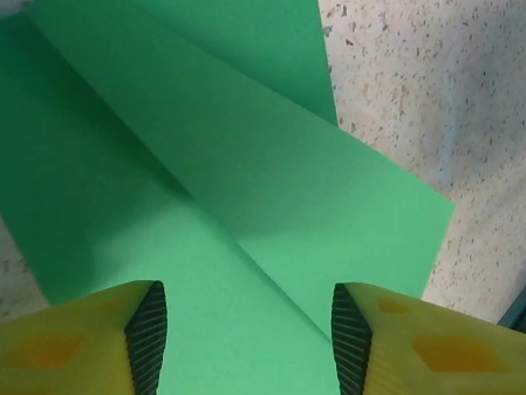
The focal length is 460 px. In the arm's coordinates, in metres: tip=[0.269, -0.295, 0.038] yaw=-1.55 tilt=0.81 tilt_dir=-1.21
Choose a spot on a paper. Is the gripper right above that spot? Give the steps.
Paper: at (196, 161)
Spot straight below the gripper: (176, 260)
Error right in the picture ≈ 0.003 m
Error up in the picture ≈ 0.026 m
Picture right, in the arm's axes = (cos(yaw), sin(yaw)) = (cos(-1.55), sin(-1.55)) = (0.021, -1.000)
Picture up, in the arm's axes = (-sin(yaw), cos(yaw)) = (1.000, 0.021)
Move = error right × picture right + error up × picture up = 0.003 × (0.021, -1.000) + 0.026 × (1.000, 0.021) = (0.026, -0.002) m
New position = tip + move = (0.269, -0.295) + (0.026, -0.002) = (0.295, -0.297) m
Length of the move = √(0.026² + (-0.002)²) = 0.026 m
Lined up (within 0.02 m)? 0.026 ≥ 0.02, so no
